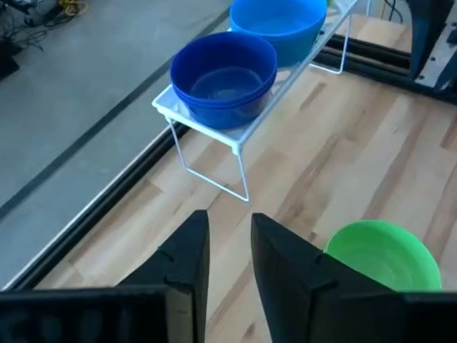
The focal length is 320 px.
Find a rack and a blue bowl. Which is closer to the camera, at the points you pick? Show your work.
Rack: at (167, 103), depth ≈ 39.7 cm
Blue bowl: at (282, 17), depth ≈ 44.2 cm
Compare the depths: 39.7 < 44.2
Closer to the camera: rack
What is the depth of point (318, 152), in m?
0.503
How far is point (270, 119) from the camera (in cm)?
56.0
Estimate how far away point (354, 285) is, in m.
0.061
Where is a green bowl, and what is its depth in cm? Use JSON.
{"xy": [374, 247], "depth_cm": 39.3}
